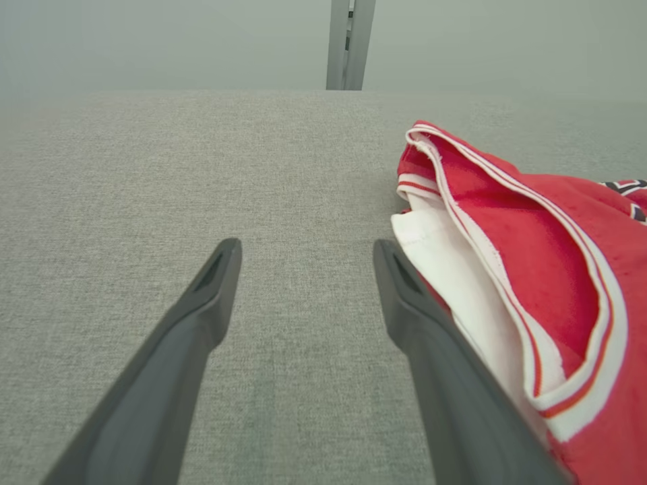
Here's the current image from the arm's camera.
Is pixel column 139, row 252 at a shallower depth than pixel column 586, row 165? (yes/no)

Yes

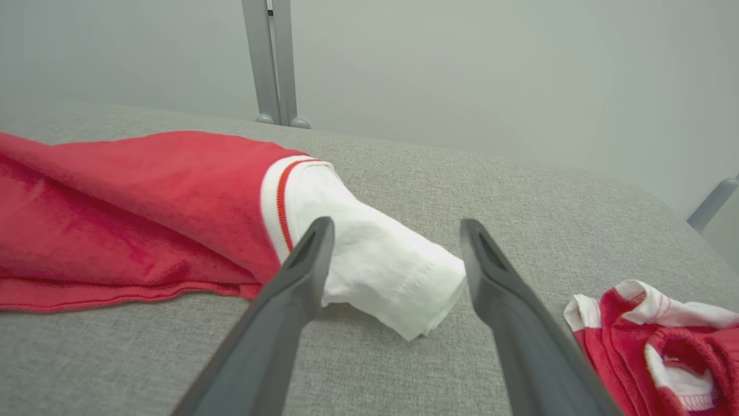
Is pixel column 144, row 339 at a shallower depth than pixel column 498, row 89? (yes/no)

Yes

